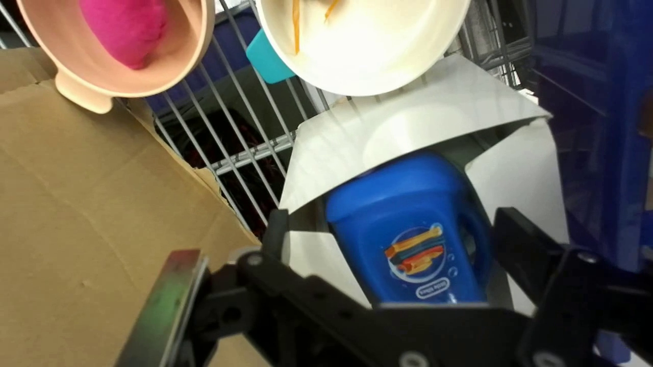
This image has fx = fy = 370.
Between the spot at pixel 637,251 and the spot at pixel 498,229, the one that lies farther from the camera is the spot at pixel 637,251.
Of the two, the spot at pixel 493,278 and the spot at pixel 379,78, the farther is the spot at pixel 379,78.
The spot at pixel 649,237 and the spot at pixel 637,251 sit about one centimetre from each other.
The camera sees the spot at pixel 649,237 at a depth of nineteen centimetres.
The spot at pixel 29,55 lies at roughly twenty-six centimetres from the camera.
The spot at pixel 169,79 sits twenty-six centimetres from the camera.
A straight line from the spot at pixel 498,229 to the spot at pixel 169,79 would be twenty-three centimetres long.
